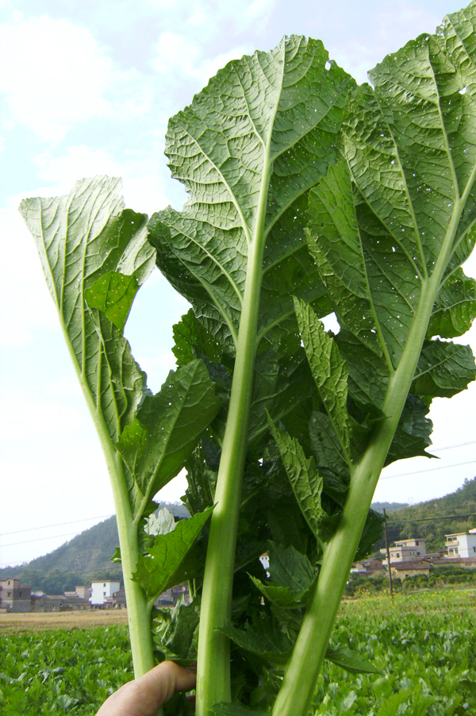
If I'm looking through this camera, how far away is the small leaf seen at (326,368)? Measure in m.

roughly 0.533 m

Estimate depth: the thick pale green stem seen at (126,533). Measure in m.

roughly 0.593 m

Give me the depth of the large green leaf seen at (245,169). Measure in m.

roughly 0.646 m

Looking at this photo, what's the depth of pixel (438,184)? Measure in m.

roughly 0.586 m

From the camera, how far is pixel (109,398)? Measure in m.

roughly 0.632 m

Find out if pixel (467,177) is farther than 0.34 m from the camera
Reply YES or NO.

YES

